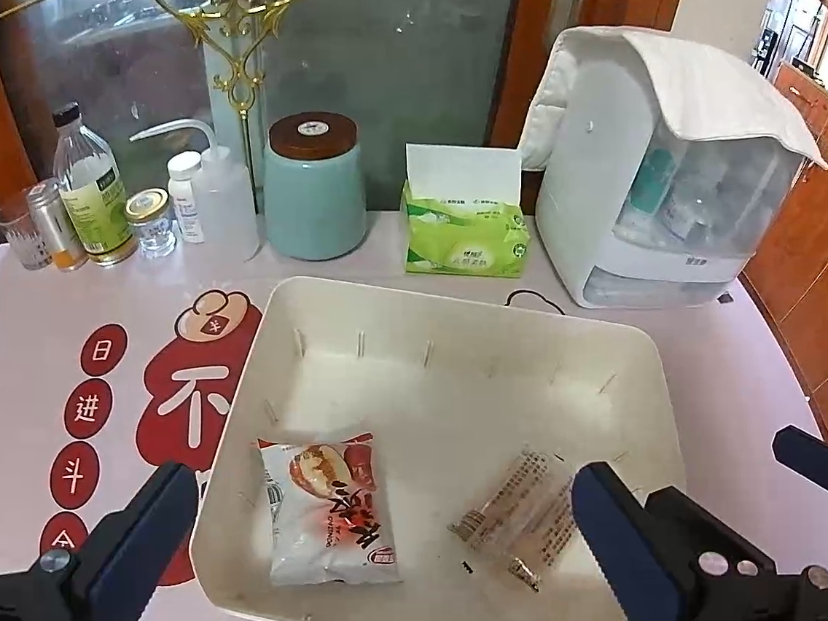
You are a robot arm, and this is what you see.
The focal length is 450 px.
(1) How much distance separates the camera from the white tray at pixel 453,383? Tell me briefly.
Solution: Depth: 14.9 in.
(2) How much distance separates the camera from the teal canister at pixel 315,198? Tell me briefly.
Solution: Depth: 15.8 in.
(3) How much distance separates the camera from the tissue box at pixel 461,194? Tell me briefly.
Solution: Depth: 17.0 in.
